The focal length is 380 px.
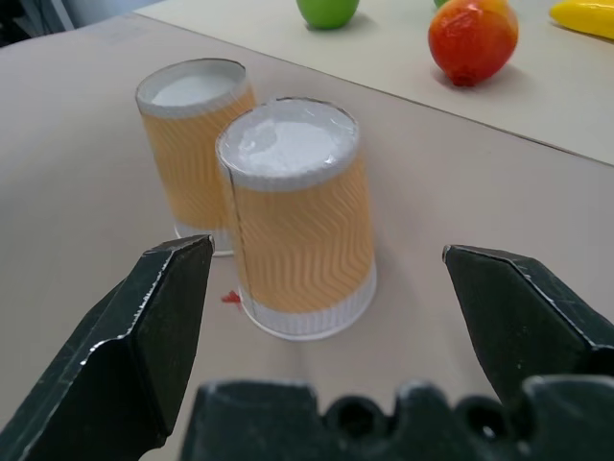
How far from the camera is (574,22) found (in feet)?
1.25

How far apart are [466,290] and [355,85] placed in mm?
315

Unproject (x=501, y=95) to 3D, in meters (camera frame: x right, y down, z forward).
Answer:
(0.174, -0.117, 0.326)

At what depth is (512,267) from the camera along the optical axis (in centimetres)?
7.6

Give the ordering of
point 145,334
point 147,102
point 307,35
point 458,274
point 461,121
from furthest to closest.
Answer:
1. point 307,35
2. point 461,121
3. point 147,102
4. point 458,274
5. point 145,334

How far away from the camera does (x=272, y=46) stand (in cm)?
45.7

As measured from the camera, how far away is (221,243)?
0.22 m

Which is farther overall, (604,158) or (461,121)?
(461,121)

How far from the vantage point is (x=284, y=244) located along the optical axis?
147 millimetres

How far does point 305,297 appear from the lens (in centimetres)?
16.5

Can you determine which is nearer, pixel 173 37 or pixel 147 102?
pixel 147 102

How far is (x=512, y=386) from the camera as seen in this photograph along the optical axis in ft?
0.24

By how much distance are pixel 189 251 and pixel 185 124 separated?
0.361 feet

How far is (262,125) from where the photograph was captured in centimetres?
15.4

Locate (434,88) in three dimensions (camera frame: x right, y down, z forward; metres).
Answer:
(0.122, -0.130, 0.345)

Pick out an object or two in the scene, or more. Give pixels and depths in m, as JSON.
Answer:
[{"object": "cups", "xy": [299, 225], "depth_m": 0.142}]

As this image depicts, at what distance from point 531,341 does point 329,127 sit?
0.11 meters

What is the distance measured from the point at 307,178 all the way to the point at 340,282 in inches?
2.14
